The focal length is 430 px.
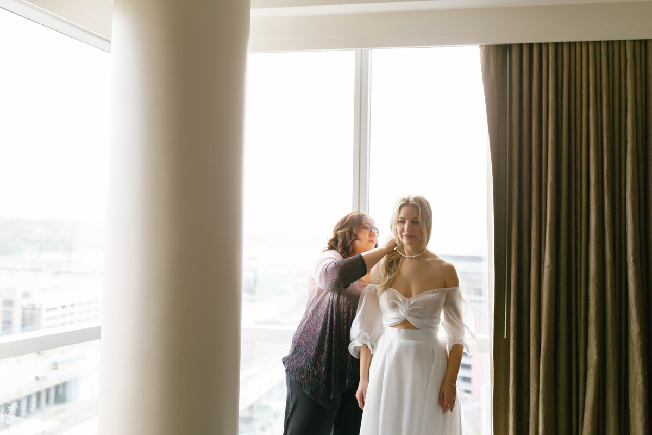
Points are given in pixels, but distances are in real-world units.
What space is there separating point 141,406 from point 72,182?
141cm

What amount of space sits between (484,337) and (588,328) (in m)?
0.52

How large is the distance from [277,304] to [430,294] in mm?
1137

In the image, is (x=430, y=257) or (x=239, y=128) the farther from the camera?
(x=430, y=257)

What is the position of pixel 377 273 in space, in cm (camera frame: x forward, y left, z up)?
(215, -25, -28)

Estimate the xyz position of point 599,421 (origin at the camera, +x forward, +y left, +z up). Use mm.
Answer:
(2158, -1363, -1017)

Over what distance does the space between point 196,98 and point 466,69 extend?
68.3 inches

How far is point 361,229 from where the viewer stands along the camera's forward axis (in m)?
2.27

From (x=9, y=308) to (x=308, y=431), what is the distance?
1532 millimetres

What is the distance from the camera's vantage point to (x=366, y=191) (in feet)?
8.63

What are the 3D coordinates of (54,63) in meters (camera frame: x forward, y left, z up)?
(2.25, 1.41, 0.80)

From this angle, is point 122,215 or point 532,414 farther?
point 532,414

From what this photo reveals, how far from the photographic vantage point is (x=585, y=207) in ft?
7.34

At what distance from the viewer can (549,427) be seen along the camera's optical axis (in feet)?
7.12

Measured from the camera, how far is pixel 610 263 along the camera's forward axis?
2176 millimetres

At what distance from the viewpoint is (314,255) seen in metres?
2.78

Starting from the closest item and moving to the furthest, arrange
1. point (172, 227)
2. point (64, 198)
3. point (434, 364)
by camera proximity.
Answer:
point (172, 227) < point (434, 364) < point (64, 198)

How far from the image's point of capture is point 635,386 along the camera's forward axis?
2.10 meters

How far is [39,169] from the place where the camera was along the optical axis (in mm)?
2189

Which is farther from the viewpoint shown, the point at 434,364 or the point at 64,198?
the point at 64,198

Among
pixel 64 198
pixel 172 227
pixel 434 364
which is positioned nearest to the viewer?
pixel 172 227

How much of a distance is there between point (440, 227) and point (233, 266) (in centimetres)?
139

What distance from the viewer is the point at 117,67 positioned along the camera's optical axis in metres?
1.63
